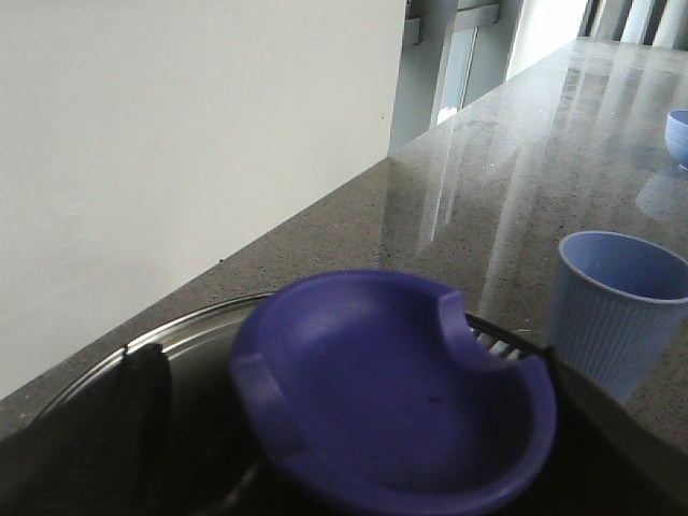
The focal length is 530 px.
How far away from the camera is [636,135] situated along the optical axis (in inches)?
36.77

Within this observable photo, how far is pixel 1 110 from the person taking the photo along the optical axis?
11.00 inches

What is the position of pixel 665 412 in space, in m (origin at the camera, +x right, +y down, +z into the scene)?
(0.221, 0.121, 0.367)

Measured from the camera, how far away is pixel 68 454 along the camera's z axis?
0.075 m

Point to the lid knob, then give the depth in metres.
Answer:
[392, 392], 0.112 metres

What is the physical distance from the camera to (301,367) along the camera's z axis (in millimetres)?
114

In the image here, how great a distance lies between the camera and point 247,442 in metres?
0.165

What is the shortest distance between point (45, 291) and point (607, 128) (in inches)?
37.17

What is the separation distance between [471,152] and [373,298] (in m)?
0.711

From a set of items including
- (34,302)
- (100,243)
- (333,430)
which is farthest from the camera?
(100,243)

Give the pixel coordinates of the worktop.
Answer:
[485, 204]

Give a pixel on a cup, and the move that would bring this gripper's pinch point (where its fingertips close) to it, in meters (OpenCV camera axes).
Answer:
(617, 305), offset (0.162, 0.008, 0.199)

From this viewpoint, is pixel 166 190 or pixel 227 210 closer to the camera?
pixel 166 190

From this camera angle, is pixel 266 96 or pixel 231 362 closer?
pixel 231 362

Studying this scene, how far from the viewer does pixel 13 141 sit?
29.0 cm

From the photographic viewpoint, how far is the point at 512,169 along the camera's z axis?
29.54 inches

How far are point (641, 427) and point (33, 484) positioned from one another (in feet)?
0.283

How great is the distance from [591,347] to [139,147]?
325 millimetres

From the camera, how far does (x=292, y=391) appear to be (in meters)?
0.108

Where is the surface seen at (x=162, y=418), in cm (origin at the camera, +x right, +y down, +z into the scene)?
(-3.8, 3.8, 11.1)
